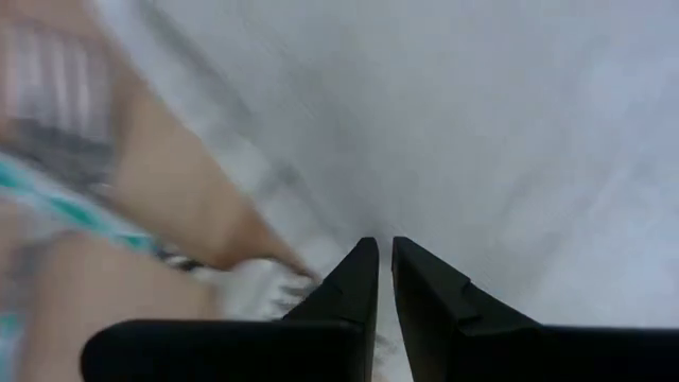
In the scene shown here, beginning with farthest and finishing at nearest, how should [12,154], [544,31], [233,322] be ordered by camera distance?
[544,31]
[12,154]
[233,322]

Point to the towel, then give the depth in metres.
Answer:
[509,126], 0.136 metres

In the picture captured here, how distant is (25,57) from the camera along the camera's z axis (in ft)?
0.343

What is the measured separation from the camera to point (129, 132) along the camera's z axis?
10.7 cm

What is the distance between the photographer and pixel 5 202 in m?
0.102

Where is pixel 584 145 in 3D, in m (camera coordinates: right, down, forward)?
(0.100, -0.020, 0.141)

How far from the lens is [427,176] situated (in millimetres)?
134

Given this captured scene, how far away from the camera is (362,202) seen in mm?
130

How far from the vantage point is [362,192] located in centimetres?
13.0

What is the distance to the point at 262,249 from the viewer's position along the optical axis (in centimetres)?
11.5

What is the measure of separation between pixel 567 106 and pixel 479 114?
1.48 inches

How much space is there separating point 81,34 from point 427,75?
11.4 centimetres

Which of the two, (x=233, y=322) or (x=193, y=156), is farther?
(x=193, y=156)

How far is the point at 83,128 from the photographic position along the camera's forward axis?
10.4cm

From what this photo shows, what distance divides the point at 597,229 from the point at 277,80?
147mm

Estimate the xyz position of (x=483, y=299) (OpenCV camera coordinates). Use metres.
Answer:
(0.027, 0.020, 0.065)

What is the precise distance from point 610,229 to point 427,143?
0.094m
